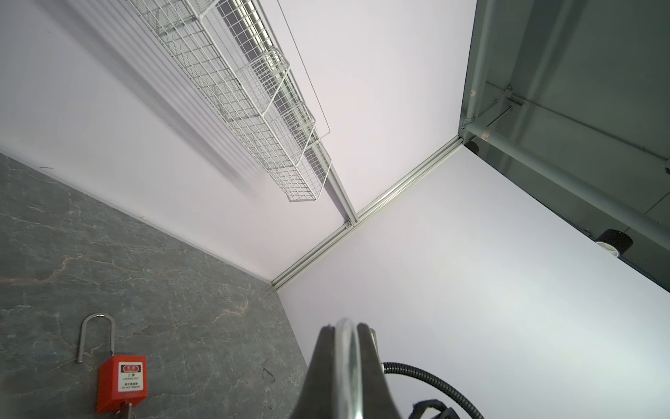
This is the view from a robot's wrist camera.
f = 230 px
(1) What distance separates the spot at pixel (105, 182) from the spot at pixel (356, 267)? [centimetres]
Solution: 72 centimetres or so.
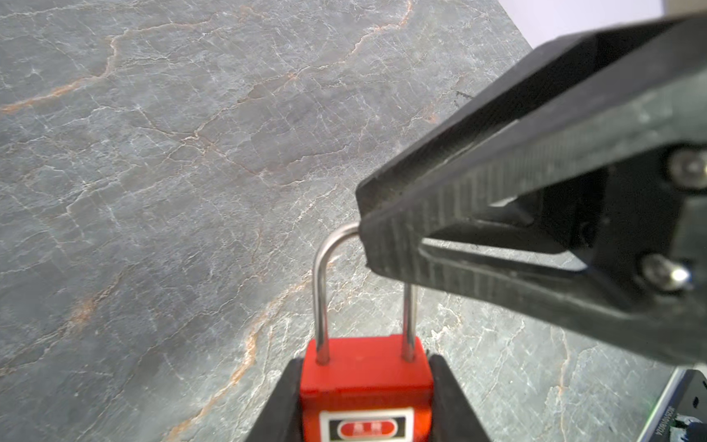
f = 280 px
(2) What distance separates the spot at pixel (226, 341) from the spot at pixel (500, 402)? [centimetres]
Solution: 25 centimetres or so.
